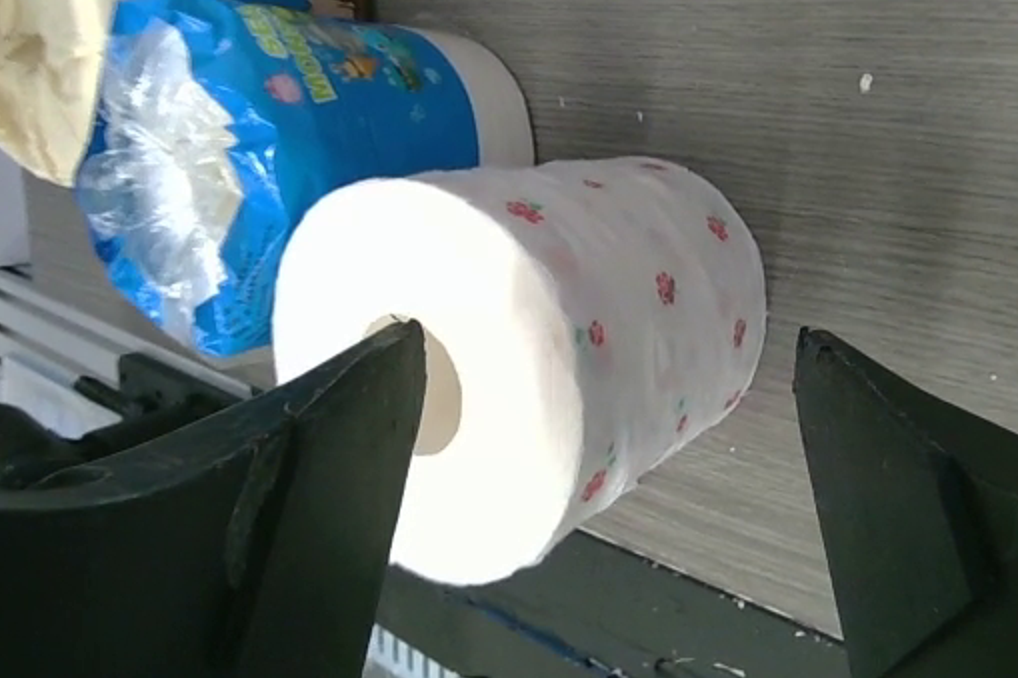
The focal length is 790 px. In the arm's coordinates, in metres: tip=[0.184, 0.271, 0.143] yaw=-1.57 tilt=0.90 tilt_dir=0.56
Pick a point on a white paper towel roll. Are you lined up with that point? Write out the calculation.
White paper towel roll: at (587, 299)
Going straight down, the gripper lands at: (827, 268)
Offset right in the image ≈ -0.021 m
Offset up in the image ≈ 0.004 m
Image right, in the arm's axes = (cos(yaw), sin(yaw)) = (cos(-1.57), sin(-1.57)) = (0.001, -1.000)
Image up, in the arm's axes = (-sin(yaw), cos(yaw)) = (1.000, 0.001)
Move = offset right · image right + offset up · image up = -0.021 · (0.001, -1.000) + 0.004 · (1.000, 0.001) = (0.004, 0.021) m
New position = tip + move = (0.184, 0.271) + (0.004, 0.021) = (0.188, 0.292) m
Length of the move = √(0.004² + 0.021²) = 0.021 m
Lined up (within 0.02 m)? 0.021 ≥ 0.02, so no
